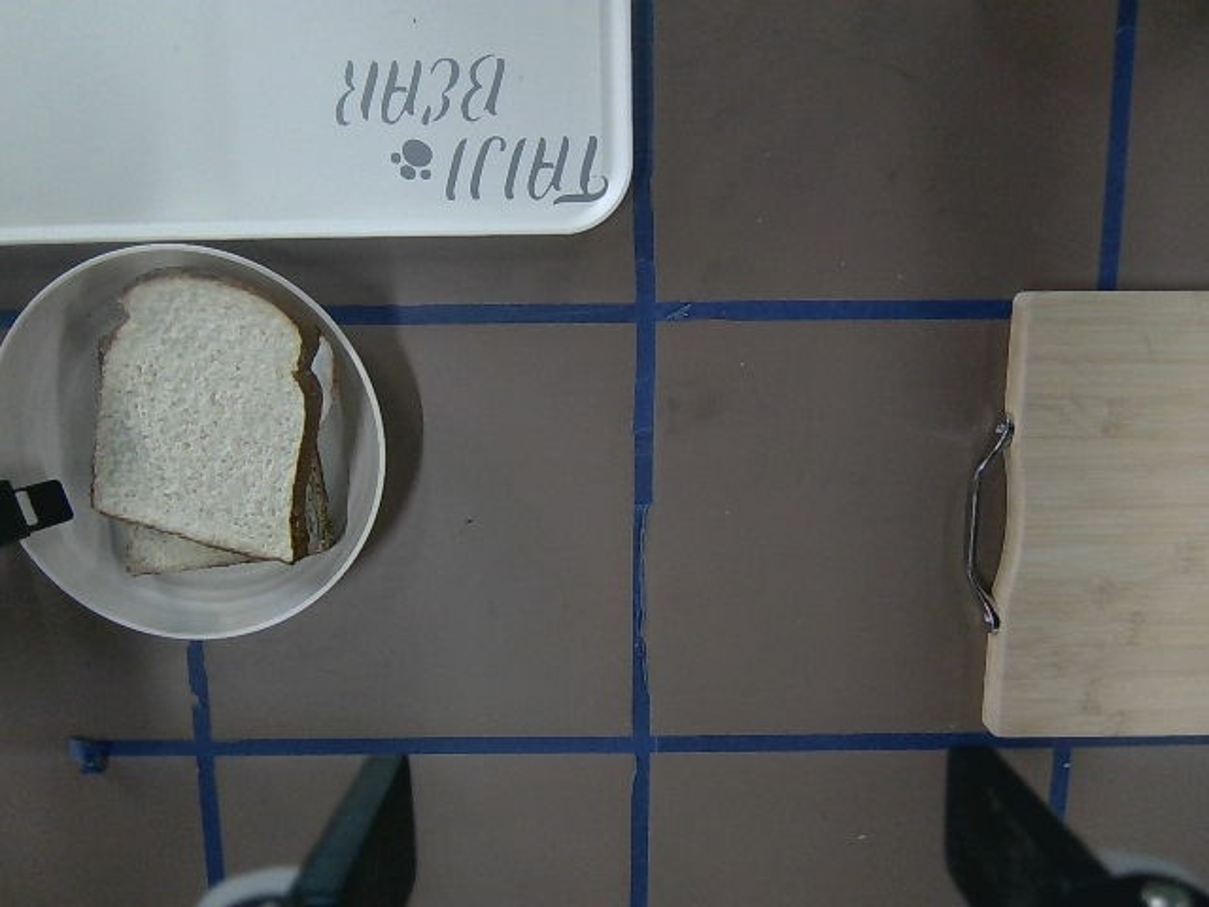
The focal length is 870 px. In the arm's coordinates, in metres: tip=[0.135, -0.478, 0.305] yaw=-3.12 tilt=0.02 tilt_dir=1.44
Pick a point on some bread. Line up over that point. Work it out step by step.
Bread: at (208, 416)
Spot straight below the gripper: (634, 497)
Error right in the picture ≈ -0.204 m
Error up in the picture ≈ 0.050 m
Picture right, in the arm's axes = (cos(yaw), sin(yaw)) = (cos(-3.12), sin(-3.12)) = (-1.000, -0.022)
Picture up, in the arm's axes = (-sin(yaw), cos(yaw)) = (0.022, -1.000)
Move = error right × picture right + error up × picture up = -0.204 × (-1.000, -0.022) + 0.050 × (0.022, -1.000) = (0.205, -0.046) m
Goal = tip + move = (0.135, -0.478) + (0.205, -0.046) = (0.340, -0.524) m
Length of the move = √(0.205² + (-0.046)²) = 0.210 m
Lined up already (within 0.02 m)? 0.210 ≥ 0.02, so no
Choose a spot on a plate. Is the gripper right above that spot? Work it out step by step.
Plate: at (48, 350)
Spot straight below the gripper: (634, 497)
Error right in the picture ≈ -0.295 m
Error up in the picture ≈ 0.083 m
Picture right, in the arm's axes = (cos(yaw), sin(yaw)) = (cos(-3.12), sin(-3.12)) = (-1.000, -0.022)
Picture up, in the arm's axes = (-sin(yaw), cos(yaw)) = (0.022, -1.000)
Move = error right × picture right + error up × picture up = -0.295 × (-1.000, -0.022) + 0.083 × (0.022, -1.000) = (0.297, -0.077) m
Goal = tip + move = (0.135, -0.478) + (0.297, -0.077) = (0.432, -0.555) m
Length of the move = √(0.297² + (-0.077)²) = 0.307 m
Lined up (within 0.02 m)? 0.307 ≥ 0.02, so no
